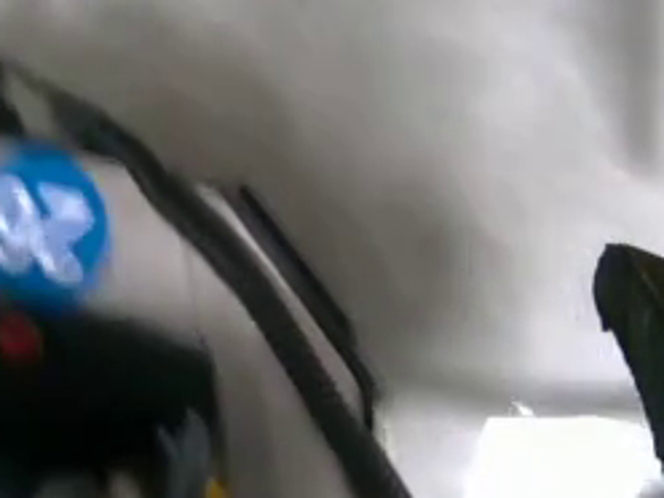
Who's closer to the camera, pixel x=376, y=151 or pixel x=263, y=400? pixel x=263, y=400
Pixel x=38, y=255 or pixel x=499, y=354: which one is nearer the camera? pixel x=38, y=255
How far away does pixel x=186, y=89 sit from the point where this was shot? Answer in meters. 0.741
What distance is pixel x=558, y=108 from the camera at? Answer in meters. 0.721
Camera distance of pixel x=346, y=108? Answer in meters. 0.731
